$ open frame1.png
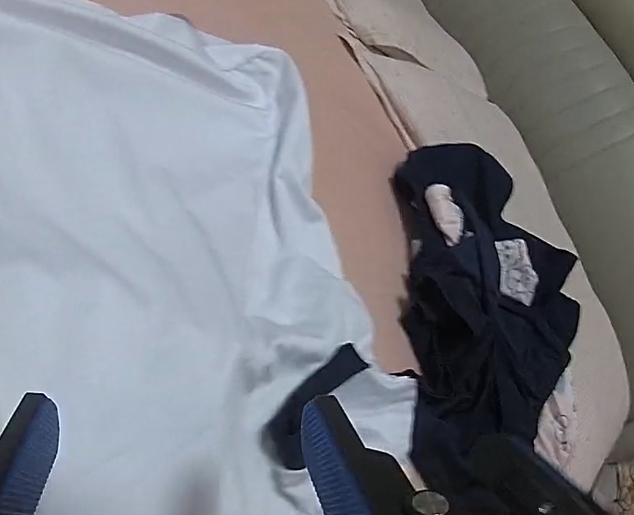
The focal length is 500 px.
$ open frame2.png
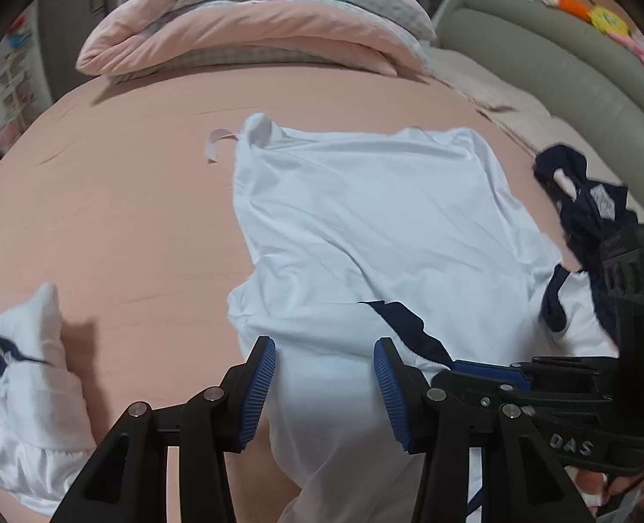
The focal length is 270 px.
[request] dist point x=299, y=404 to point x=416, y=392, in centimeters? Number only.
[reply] 5.9
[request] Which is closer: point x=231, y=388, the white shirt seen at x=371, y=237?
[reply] point x=231, y=388
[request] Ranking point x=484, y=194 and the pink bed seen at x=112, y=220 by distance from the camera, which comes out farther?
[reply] point x=484, y=194
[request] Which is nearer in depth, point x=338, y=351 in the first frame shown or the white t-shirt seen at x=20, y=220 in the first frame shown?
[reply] white t-shirt seen at x=20, y=220 in the first frame shown
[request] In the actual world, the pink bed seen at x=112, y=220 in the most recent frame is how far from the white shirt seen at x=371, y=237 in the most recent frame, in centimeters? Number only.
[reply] 25.3
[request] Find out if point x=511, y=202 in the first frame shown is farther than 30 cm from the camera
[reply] yes
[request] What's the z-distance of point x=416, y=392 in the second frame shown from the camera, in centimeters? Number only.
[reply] 7.6
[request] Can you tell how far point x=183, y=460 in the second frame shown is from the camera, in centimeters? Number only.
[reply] 4.4
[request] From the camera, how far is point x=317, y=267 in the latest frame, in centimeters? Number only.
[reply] 16.1
